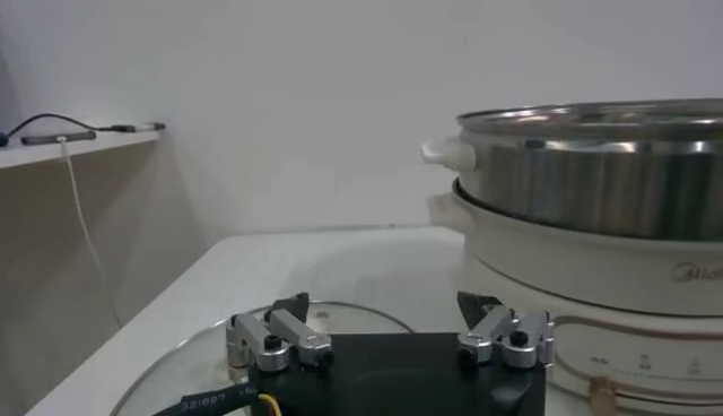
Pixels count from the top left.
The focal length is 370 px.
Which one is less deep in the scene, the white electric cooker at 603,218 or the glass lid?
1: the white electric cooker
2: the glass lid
1: the white electric cooker
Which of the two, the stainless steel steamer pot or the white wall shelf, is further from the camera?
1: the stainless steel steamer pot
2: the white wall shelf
2: the white wall shelf
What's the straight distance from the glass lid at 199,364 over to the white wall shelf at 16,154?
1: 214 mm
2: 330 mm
2: 330 mm
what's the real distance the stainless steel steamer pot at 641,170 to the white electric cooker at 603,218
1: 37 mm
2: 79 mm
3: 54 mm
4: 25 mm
1: 37 mm
